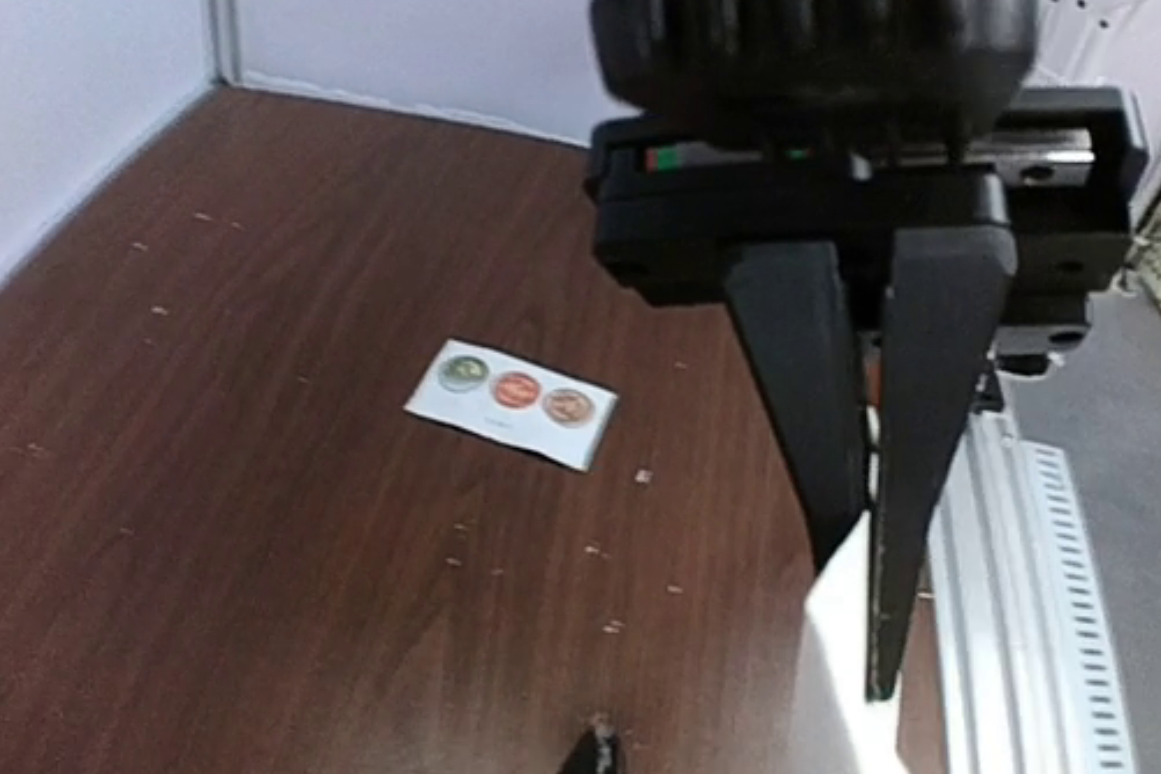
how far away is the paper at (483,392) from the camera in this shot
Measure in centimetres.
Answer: Depth: 47.5cm.
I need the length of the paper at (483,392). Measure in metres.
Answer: I'd put the paper at (483,392) at 0.118m.
